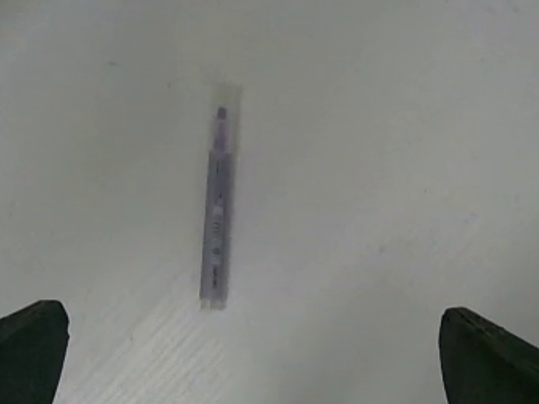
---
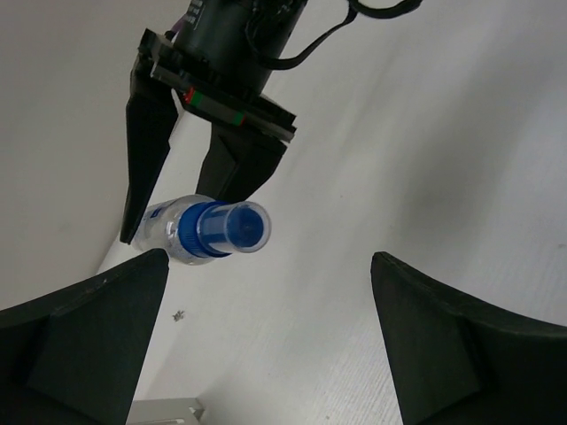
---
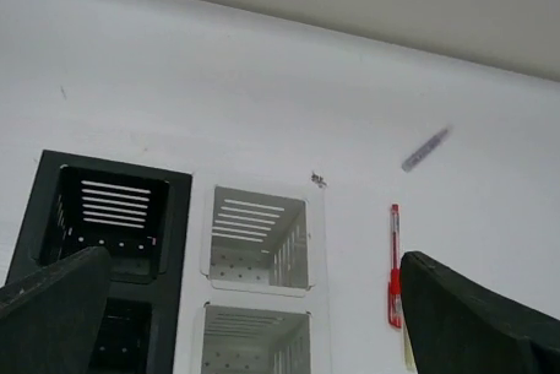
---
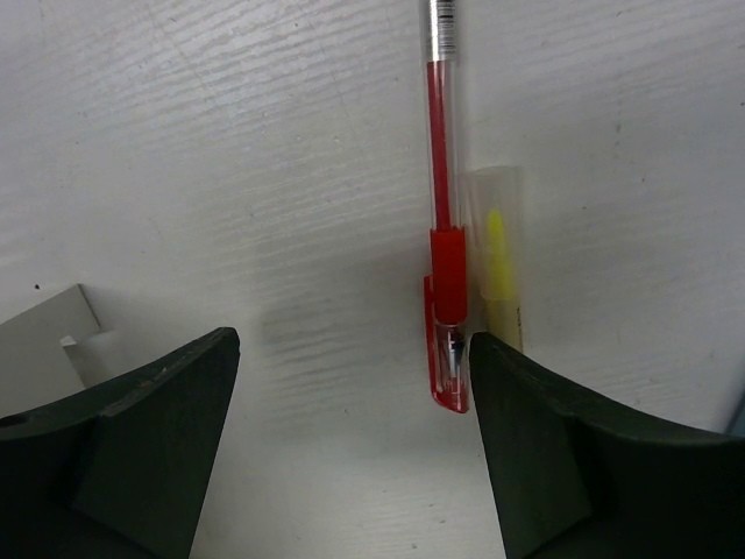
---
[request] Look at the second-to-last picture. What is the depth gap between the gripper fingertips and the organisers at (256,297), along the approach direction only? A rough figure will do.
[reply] 8 cm
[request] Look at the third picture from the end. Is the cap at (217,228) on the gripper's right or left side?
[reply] left
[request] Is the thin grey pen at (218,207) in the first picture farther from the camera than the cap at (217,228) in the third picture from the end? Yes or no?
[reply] yes
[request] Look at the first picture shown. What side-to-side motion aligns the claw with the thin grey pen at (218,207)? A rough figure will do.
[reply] 2 cm left
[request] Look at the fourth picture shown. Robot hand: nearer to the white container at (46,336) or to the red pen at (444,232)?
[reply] the red pen
